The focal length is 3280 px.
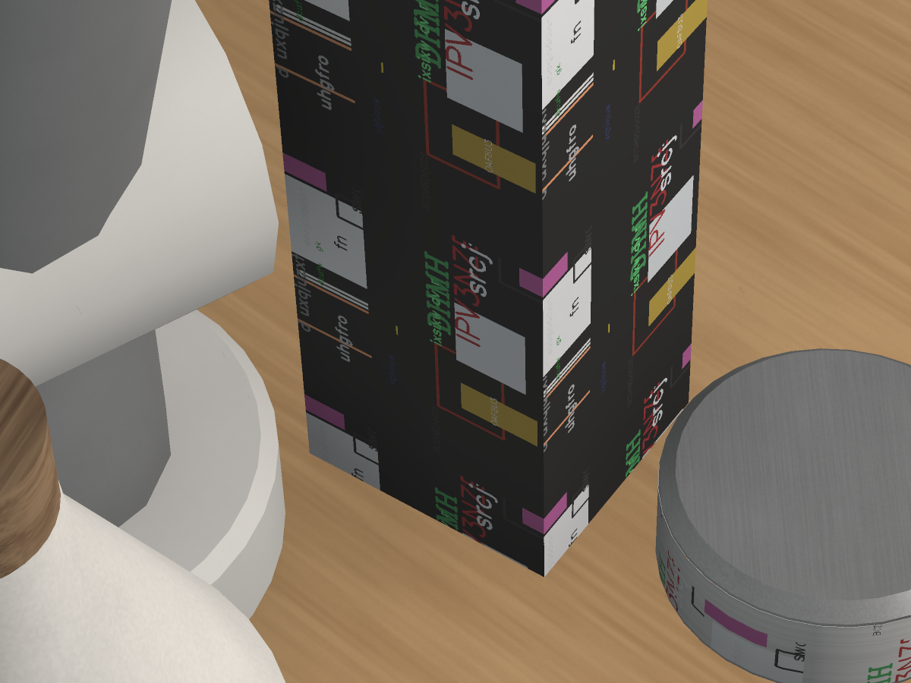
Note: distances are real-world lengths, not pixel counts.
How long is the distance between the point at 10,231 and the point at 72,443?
0.298ft

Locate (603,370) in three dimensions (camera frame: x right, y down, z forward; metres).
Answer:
(0.035, 0.007, 0.783)

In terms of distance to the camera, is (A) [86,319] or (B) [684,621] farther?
(B) [684,621]

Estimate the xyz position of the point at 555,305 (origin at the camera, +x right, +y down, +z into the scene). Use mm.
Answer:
(23, -8, 739)

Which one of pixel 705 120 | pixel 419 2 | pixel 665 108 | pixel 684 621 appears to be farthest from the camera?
pixel 705 120

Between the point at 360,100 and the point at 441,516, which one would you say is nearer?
the point at 360,100

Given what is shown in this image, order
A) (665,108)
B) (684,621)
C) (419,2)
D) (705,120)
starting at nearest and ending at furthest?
(419,2) < (665,108) < (684,621) < (705,120)

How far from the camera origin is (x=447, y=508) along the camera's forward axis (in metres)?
0.81

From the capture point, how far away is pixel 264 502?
2.582 ft

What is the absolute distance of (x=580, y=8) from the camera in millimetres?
681

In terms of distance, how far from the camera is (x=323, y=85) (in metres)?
0.73

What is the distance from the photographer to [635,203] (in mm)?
754

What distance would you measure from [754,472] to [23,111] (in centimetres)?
23.8

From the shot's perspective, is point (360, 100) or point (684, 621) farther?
point (684, 621)

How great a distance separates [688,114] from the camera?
2.489ft

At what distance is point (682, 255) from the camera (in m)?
0.79

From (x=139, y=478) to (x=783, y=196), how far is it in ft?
0.70

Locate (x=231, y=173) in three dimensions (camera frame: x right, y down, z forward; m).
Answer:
(-0.048, -0.036, 0.704)

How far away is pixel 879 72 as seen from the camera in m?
0.92

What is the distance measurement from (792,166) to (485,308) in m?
0.18

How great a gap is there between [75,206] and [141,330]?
0.06 meters

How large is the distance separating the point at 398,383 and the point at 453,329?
0.113 ft

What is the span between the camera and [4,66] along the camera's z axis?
0.60m
